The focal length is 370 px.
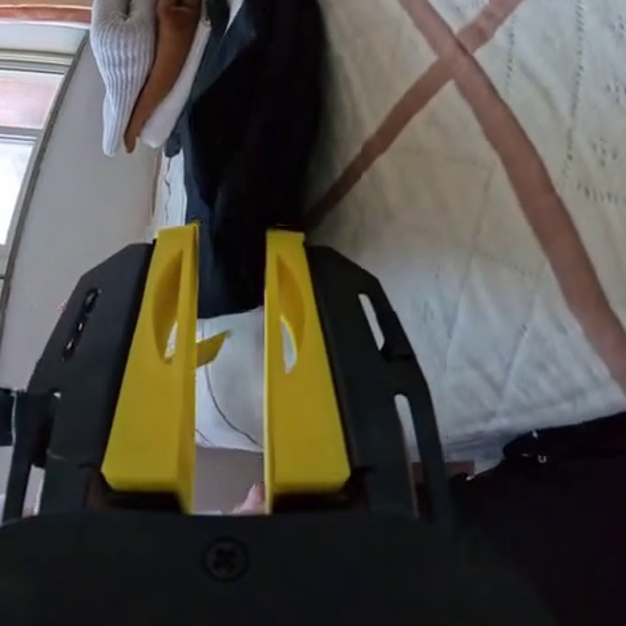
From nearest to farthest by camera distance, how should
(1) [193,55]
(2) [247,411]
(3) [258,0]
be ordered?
1. (3) [258,0]
2. (2) [247,411]
3. (1) [193,55]

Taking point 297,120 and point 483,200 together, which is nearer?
point 483,200

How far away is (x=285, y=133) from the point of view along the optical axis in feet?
0.57

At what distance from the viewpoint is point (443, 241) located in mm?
136

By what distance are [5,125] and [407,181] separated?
2051 mm

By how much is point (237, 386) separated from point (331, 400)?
27.9 cm

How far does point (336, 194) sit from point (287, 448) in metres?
0.15

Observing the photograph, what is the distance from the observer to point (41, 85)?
1.45 metres

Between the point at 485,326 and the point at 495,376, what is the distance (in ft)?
0.08

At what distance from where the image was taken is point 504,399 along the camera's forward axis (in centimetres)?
14.5

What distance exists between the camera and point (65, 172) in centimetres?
120.9

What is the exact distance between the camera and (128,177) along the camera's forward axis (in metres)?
1.32

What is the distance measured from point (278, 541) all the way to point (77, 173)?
5.321 ft

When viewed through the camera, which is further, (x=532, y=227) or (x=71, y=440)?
(x=532, y=227)

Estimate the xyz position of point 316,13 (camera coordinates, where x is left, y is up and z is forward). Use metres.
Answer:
(-0.012, 0.194, 0.197)

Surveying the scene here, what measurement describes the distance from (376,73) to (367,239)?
81 mm

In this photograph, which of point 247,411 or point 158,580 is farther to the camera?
point 247,411

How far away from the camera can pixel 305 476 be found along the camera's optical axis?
0.07 m

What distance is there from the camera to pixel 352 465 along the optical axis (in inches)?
2.67

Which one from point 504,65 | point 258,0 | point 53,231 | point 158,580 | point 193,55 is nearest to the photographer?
point 158,580

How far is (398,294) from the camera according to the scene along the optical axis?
0.521 ft

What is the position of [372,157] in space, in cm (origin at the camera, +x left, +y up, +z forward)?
(-3.0, 7.1, 16.4)

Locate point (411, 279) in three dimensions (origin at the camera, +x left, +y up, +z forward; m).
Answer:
(-0.041, 0.013, 0.152)
